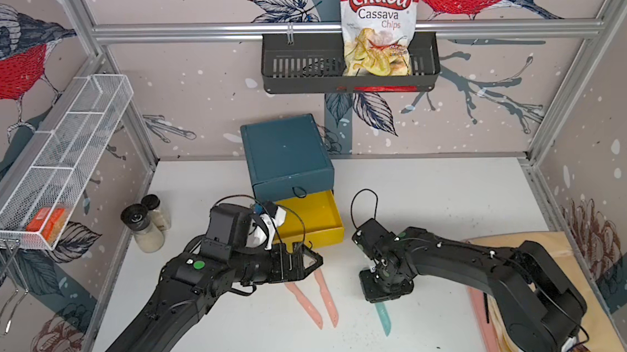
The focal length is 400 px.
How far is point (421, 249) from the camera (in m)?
0.658
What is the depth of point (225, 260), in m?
0.609
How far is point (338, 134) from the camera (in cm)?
123.4
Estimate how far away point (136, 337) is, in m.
0.473
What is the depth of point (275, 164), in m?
0.907
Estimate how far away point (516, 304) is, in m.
0.497
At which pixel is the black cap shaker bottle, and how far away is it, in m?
(148, 238), 0.985 m
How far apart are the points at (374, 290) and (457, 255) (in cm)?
28.3
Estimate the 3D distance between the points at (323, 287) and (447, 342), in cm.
29.6
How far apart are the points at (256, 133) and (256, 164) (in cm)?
11.4
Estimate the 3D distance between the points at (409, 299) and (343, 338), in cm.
18.2
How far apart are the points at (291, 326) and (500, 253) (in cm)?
51.2
